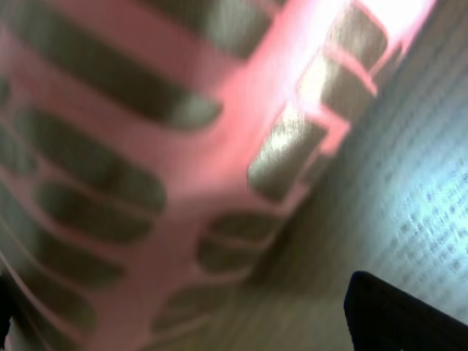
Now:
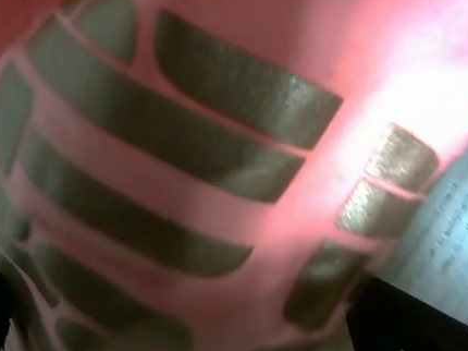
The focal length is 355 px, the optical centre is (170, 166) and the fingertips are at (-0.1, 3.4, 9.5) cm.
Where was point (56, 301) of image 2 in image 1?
[36, 163]
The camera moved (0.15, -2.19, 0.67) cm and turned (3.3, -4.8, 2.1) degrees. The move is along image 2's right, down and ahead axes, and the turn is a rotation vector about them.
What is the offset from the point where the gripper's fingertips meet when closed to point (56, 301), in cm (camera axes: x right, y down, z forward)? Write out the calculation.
Same point in image 1: (36, 163)
Lens distortion: small
Corrected for the turn = (36, 163) rotated by (-3.3, 4.8, -2.1) degrees = (69, 188)
Parallax in y = 188 - 301 = -113 px
Pixels from centre = 188 - 166 = 22 px
Depth = (focal length * move down - pixels from centre * move ahead) / parallax = (355 * (-2.19) - 22 * 0.67) / (-113) = (-777.45 - 14.74) / (-113) = -792.19 / (-113) = 7.0 cm
Right of the camera = (x - centre x) * depth / focal length = (56 - 170) * 7.0 / 355 = -2.2 cm
Down from the camera = (y - centre y) * depth / focal length = (301 - 166) * 7.0 / 355 = 2.7 cm
Offset = (right, down, depth) - fingertips = (-2.2, 2.7, 7.0) - (-0.1, 3.4, 9.5) = (-2.1, -0.7, -2.5) cm
Would the fingertips close on that exact spot? maybe
